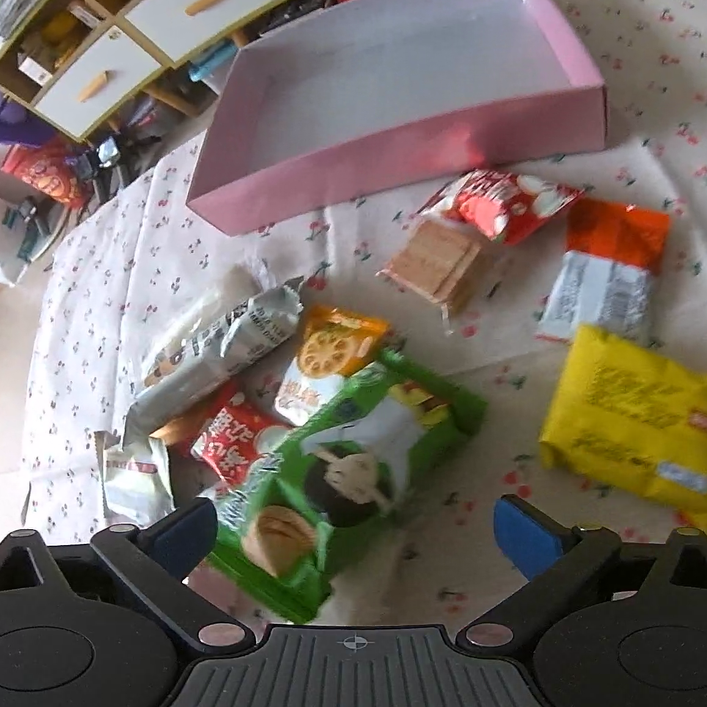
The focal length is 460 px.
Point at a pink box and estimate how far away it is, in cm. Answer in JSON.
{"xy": [445, 73], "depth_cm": 26.2}
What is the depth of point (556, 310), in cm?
18.8
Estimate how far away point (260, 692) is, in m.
0.04
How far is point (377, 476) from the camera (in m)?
0.16
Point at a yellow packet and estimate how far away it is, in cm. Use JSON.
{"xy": [632, 421], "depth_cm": 14.8}
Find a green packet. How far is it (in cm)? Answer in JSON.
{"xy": [310, 509], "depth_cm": 15.8}
